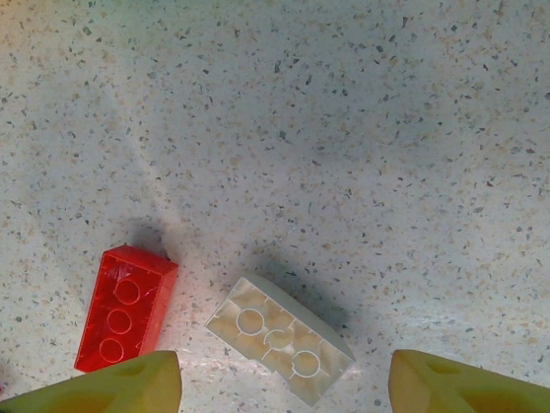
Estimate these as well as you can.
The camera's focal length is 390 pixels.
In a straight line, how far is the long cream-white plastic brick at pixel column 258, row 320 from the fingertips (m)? 0.084 m.
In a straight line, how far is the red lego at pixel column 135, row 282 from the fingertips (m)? 0.114 m.
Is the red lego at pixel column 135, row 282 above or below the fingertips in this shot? Above.
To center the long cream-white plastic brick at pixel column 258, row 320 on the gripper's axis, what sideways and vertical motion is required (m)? 0.011 m left; 0.044 m down.
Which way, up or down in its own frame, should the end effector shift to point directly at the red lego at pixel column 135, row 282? Down.
